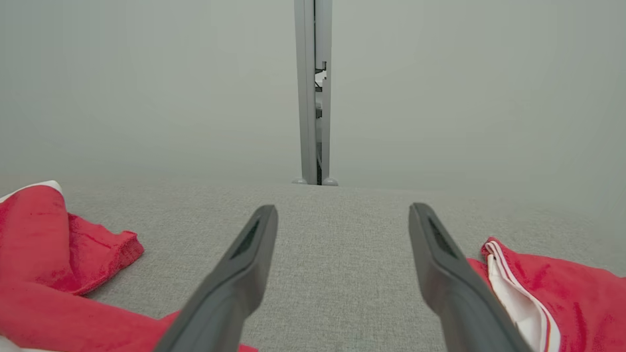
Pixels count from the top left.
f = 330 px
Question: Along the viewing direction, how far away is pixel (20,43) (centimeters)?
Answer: 68.0 centimeters

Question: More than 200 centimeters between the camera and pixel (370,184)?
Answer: Nope

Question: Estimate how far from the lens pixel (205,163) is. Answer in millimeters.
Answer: 757 millimeters

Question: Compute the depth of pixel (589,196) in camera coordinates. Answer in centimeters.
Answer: 66.7 centimeters

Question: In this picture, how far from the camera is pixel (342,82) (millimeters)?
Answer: 651 millimeters

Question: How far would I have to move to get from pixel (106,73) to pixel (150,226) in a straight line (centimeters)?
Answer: 49.0 centimeters

